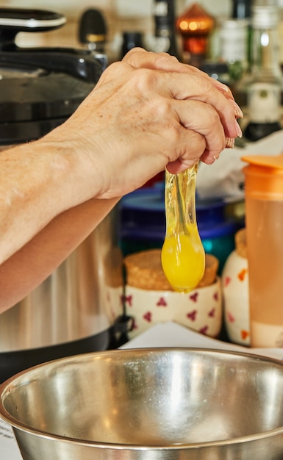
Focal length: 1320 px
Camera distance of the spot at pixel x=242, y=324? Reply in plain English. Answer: Measured from the camera, the spot at pixel x=242, y=324 is 1.71 m away.
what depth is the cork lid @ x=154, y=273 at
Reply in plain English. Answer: Seen from the camera, the cork lid @ x=154, y=273 lies at a depth of 1.69 m.
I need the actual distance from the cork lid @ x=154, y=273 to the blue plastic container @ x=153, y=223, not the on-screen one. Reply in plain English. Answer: The estimated distance from the blue plastic container @ x=153, y=223 to the cork lid @ x=154, y=273 is 0.13 m.
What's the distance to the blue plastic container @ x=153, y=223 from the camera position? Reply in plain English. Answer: From the look of it, the blue plastic container @ x=153, y=223 is 1.81 m from the camera.
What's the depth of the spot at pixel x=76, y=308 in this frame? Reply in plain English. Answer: The spot at pixel x=76, y=308 sits 1.58 m from the camera.
